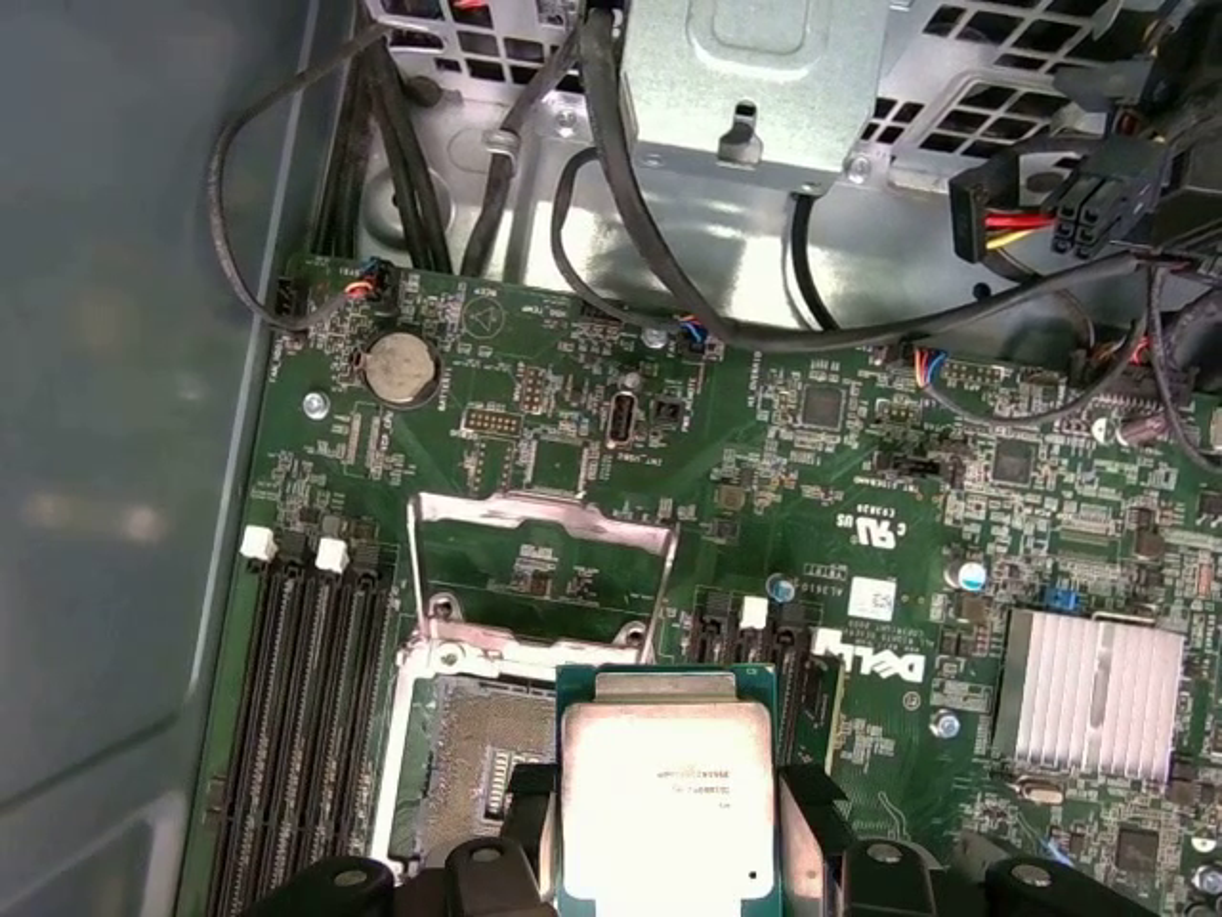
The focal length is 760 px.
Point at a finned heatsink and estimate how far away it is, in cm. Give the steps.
Location: (1093, 686)
Opposite edges: (1003, 684), (1175, 707)
Apparent size = √((1175 − 1003)² + (707 − 684)²) = 174 px
True size ≈ 4.7 cm
Distance from the camera = focal length × true size ÷ apparent size = 760 × 4.7 ÷ 174 = 20.5 cm
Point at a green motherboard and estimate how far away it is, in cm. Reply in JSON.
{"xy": [825, 497], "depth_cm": 22.0}
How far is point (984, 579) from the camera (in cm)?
21.2
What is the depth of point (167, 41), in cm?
15.8
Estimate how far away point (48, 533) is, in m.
0.146
